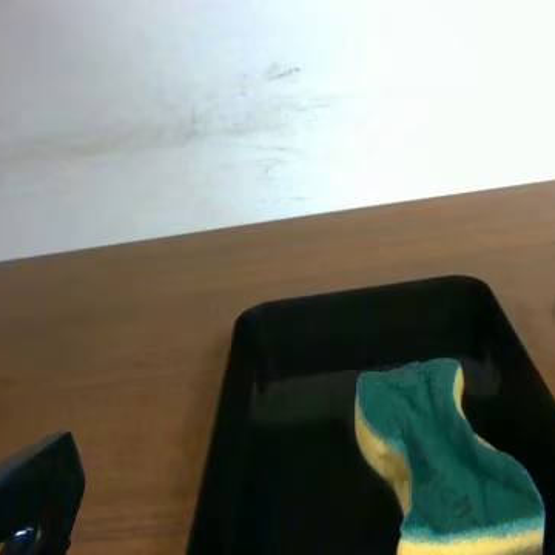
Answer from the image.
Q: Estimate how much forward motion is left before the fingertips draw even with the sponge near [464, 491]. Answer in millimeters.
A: 95mm
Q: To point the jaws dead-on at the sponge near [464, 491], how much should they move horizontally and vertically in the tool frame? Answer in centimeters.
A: right by 6.3cm, then down by 12.0cm
